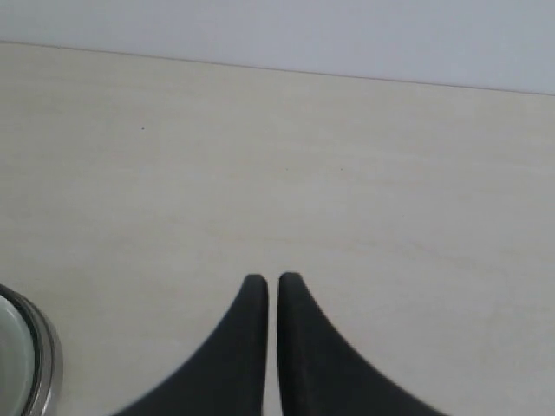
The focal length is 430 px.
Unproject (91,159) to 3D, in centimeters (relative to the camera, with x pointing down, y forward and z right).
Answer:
(-3.4, 46.2, -19.9)

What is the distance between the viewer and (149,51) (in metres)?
0.545

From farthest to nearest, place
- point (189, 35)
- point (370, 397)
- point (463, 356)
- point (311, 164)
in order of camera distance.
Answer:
1. point (189, 35)
2. point (311, 164)
3. point (463, 356)
4. point (370, 397)

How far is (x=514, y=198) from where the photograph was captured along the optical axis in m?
0.469

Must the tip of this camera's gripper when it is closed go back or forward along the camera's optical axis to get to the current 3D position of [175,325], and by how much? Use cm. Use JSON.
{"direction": "forward", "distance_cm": 25.4}

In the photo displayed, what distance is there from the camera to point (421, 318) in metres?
0.391

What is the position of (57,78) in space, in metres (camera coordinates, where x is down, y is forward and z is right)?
(-0.138, 0.524, -0.265)

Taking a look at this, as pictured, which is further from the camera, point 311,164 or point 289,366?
point 311,164

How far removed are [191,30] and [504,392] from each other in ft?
1.603

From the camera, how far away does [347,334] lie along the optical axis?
1.245 feet

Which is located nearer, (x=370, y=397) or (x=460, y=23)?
(x=370, y=397)

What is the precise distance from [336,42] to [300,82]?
2.59 inches

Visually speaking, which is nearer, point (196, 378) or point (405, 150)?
point (196, 378)

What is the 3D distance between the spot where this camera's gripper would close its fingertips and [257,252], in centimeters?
29.8

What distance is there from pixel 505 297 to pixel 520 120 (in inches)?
9.60

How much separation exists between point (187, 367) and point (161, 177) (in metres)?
0.400

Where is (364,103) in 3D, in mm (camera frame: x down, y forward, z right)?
(-110, 533, 110)

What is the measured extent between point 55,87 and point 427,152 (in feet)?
1.459

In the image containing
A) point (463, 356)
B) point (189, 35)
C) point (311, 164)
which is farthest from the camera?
point (189, 35)

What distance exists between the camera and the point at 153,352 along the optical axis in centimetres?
36.2

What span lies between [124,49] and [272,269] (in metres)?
0.344

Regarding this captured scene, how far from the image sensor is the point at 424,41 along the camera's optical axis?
50.4 cm

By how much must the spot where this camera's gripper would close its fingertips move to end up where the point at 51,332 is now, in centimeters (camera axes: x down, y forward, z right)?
(6.6, 17.9, -15.5)

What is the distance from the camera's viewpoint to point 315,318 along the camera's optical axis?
90 millimetres

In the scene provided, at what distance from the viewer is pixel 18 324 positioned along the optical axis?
0.948 ft

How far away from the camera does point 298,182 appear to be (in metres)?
0.463

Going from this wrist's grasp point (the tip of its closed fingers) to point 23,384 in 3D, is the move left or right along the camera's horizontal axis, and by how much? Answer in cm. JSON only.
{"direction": "left", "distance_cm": 15.6}
